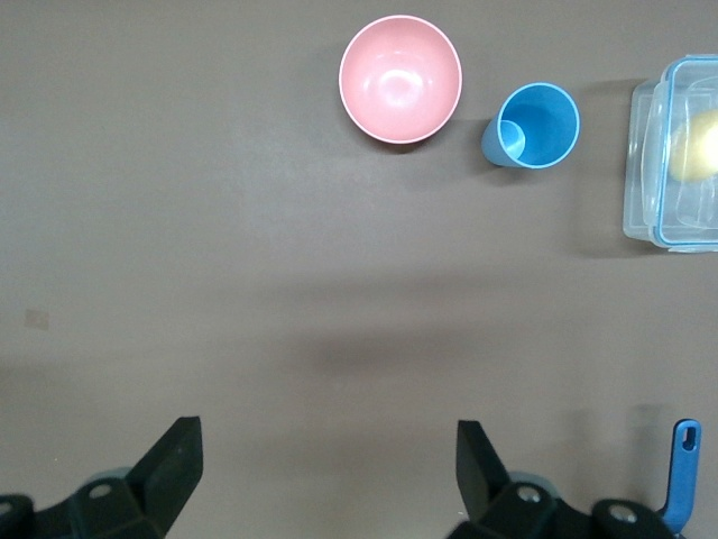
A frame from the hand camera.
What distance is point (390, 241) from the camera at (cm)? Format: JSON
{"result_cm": 55.0}
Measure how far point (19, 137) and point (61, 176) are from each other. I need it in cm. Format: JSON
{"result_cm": 6.6}
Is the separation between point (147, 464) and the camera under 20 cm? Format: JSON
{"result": true}
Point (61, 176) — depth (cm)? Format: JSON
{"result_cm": 53.4}
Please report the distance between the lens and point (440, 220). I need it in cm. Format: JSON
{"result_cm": 54.8}
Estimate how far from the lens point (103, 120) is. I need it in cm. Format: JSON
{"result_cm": 52.6}
